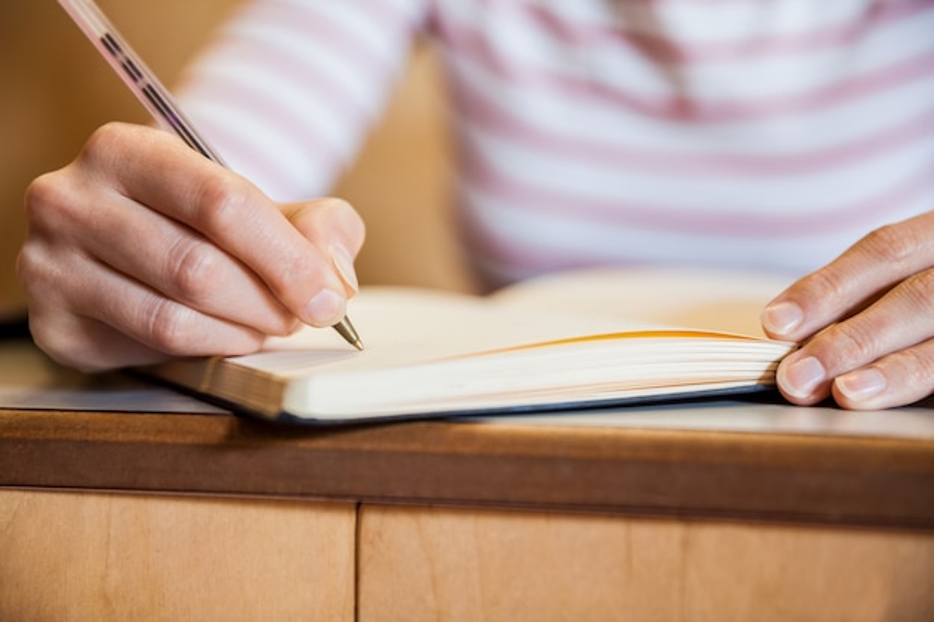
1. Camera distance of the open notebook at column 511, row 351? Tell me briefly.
The depth is 438 mm.
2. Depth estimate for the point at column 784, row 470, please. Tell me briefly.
Maybe 413 mm.
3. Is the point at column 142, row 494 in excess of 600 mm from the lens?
no
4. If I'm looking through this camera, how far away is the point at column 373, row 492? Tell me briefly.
It's 430 mm away.
